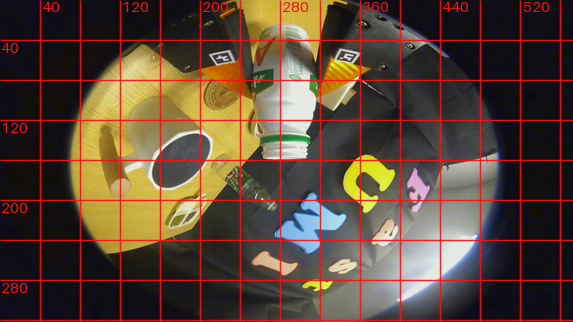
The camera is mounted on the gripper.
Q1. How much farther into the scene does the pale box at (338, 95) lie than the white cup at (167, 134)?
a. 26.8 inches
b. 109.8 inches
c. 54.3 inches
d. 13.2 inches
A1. d. 13.2 inches

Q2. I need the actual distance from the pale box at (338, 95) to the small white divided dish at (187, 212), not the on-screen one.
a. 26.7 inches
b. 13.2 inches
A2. a. 26.7 inches

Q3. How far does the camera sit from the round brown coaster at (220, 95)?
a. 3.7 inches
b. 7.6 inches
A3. b. 7.6 inches

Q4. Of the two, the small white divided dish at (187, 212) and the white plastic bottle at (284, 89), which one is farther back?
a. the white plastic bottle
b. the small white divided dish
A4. b. the small white divided dish

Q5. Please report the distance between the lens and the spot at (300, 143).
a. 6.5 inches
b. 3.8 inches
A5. b. 3.8 inches

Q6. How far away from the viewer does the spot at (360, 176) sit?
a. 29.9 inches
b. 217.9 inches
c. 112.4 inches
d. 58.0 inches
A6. a. 29.9 inches

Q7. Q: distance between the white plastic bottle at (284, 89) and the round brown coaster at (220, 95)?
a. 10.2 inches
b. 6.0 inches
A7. b. 6.0 inches

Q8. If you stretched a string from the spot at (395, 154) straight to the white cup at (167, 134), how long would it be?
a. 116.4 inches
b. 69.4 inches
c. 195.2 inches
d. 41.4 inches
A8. d. 41.4 inches

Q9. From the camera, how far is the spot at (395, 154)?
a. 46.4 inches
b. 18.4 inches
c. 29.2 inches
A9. c. 29.2 inches

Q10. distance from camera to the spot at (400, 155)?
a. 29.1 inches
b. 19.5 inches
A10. a. 29.1 inches

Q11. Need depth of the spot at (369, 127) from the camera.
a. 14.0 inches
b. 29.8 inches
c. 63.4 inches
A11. b. 29.8 inches

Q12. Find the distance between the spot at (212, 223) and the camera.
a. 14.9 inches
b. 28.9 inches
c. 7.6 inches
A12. b. 28.9 inches

